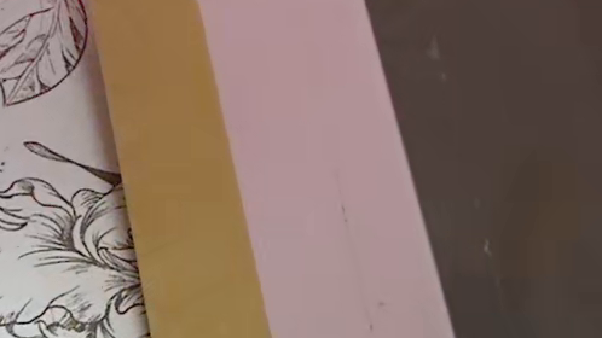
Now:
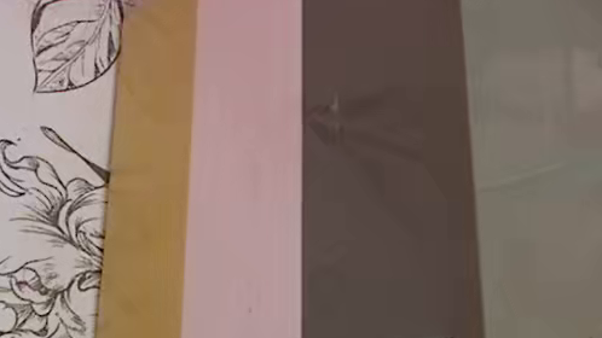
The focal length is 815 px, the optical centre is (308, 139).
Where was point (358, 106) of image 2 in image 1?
out of view
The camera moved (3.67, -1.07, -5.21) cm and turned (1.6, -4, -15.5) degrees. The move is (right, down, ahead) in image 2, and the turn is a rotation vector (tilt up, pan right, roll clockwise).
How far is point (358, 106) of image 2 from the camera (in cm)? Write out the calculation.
Same point in image 1: out of view, so can't triangulate
Estimated depth ≈ 25.8 cm
